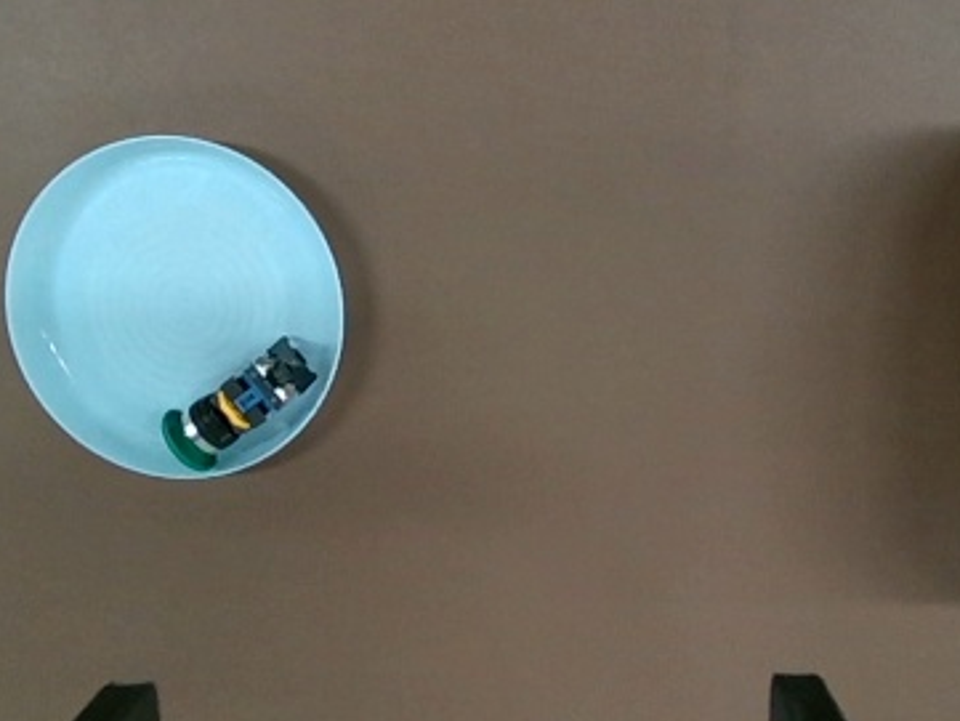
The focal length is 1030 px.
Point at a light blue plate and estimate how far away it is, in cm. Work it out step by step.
Pixel: (166, 256)
Opposite edges: (174, 137), (174, 477)
Apparent size = 477 - 137 = 340 px
Physical size ~ 18.2 cm
Depth = focal length * physical size / apparent size = 1030 * 18.2 / 340 = 55.1 cm
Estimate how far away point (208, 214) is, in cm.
54.6
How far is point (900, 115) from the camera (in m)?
0.517
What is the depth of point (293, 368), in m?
0.535
